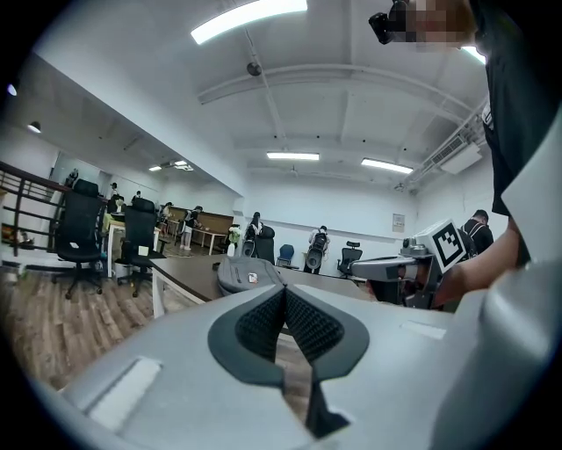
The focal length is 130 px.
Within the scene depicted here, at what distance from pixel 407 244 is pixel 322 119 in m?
2.919

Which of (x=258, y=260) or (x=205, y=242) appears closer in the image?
(x=258, y=260)

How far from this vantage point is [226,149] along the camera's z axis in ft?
9.637

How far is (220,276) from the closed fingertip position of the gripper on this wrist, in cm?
52.2

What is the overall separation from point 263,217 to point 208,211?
6.858 ft

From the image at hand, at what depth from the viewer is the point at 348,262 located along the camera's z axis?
9.820 ft

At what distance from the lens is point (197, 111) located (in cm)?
180.0

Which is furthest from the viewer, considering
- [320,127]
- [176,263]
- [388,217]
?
[388,217]

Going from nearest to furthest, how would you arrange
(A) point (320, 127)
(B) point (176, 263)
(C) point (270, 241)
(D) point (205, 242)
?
(B) point (176, 263)
(C) point (270, 241)
(A) point (320, 127)
(D) point (205, 242)

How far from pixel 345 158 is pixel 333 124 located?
97.5cm

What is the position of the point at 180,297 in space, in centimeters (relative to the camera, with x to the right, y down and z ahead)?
(-127.5, 94.9, 127.3)

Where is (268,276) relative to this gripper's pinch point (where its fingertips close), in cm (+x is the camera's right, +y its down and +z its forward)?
(-8.7, 23.8, 55.8)

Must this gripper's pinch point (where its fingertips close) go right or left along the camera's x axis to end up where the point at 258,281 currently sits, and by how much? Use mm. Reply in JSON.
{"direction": "left", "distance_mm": 125}

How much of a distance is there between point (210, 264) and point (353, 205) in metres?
3.756

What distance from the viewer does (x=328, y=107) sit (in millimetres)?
1902

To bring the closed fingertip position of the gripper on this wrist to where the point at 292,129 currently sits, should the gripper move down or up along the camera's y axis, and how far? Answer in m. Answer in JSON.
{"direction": "up", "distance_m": 2.080}

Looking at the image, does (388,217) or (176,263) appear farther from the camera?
(388,217)

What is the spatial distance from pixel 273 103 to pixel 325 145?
148.0cm

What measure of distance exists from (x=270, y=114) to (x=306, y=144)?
3.450 ft

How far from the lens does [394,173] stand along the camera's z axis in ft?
9.437

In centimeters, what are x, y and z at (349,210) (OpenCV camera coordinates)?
(186.9, -29.9, 350.7)

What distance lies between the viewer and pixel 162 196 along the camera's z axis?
4.646 m

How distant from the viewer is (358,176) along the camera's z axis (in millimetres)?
3260

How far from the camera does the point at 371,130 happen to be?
2094mm

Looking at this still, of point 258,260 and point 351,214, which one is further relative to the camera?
point 351,214

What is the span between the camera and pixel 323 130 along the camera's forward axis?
8.114 feet

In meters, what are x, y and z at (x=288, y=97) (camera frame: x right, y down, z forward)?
(0.090, -2.175, 1.829)
